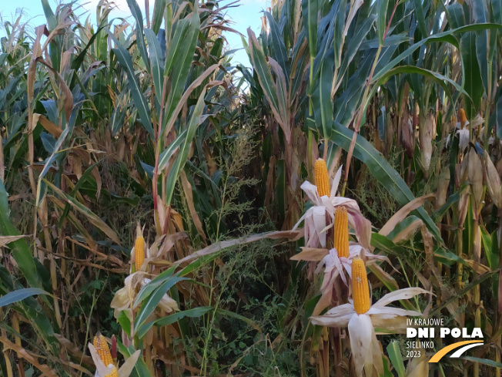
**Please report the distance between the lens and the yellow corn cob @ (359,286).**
The camera is 146cm from the yellow corn cob @ (359,286).

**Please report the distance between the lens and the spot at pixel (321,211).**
The camera is 159cm from the spot at pixel (321,211).

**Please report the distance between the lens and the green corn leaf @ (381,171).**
The camera is 171cm from the green corn leaf @ (381,171).

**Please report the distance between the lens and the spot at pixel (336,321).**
The camera is 152cm from the spot at pixel (336,321).

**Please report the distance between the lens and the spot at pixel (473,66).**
The camera is 189cm from the spot at pixel (473,66).

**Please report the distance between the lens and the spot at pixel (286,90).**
The camera is 207cm from the spot at pixel (286,90).

